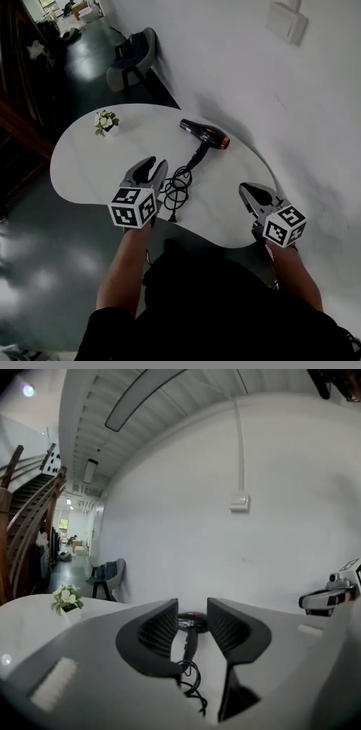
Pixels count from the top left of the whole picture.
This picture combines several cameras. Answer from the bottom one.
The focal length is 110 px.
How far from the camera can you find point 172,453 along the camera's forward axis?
786 millimetres

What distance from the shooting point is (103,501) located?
2.50m

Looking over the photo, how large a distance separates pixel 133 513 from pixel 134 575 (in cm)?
67.9

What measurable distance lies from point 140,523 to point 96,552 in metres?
2.36

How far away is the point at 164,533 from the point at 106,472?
2843mm

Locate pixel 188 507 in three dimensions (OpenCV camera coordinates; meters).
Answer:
(0.047, -0.265, 0.641)

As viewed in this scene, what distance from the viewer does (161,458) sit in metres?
0.90

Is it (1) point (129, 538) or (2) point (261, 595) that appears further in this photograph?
(1) point (129, 538)

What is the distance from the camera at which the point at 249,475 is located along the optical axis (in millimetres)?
403

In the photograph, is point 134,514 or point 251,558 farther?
point 134,514

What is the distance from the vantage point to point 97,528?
255.5 cm

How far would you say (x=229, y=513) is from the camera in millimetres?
474

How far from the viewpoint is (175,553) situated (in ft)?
2.29

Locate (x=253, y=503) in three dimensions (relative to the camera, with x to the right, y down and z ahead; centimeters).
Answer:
(33.1, -21.4, 40.2)

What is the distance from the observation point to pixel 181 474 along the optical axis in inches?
27.64

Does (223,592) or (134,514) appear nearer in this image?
(223,592)

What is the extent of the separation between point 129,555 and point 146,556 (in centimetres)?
32.8
